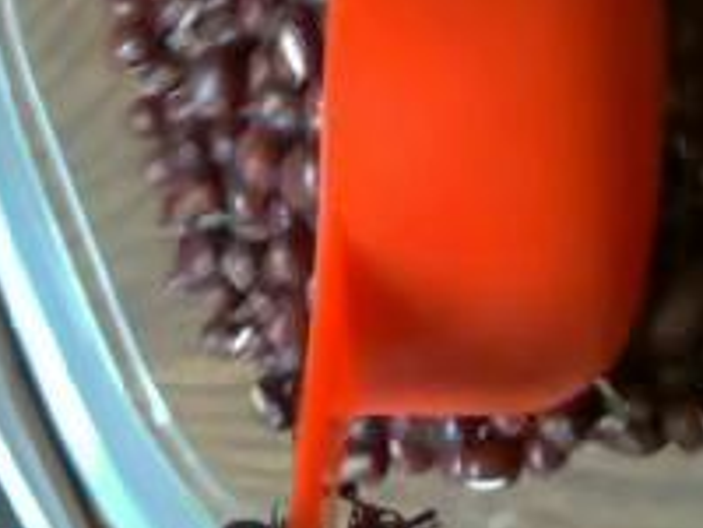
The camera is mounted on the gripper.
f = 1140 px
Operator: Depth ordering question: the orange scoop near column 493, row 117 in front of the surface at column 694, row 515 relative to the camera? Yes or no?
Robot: Yes.
